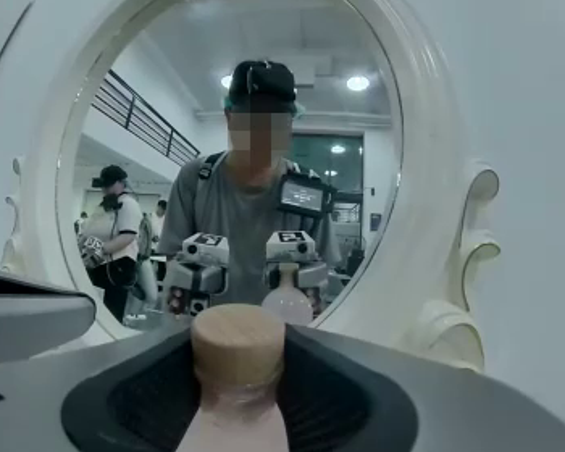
1. what depth is the spot at (423, 294) at
183 mm
2. Estimate the distance from the camera to the spot at (154, 8).
276 mm
3. Which of the spot at (144, 78) and the spot at (221, 422) is at the greater distance from the camera?
The spot at (144, 78)
4. Work out how far the spot at (102, 104) is from the camera's viewpoint.
3055 mm
5. What is the depth value of the spot at (159, 65)?
3614 mm
6. Please estimate how far the spot at (144, 78) lies from the spot at (221, 422).
4964 mm
7. Does the spot at (251, 344) fall at a range of less than 40 mm from the camera?
No
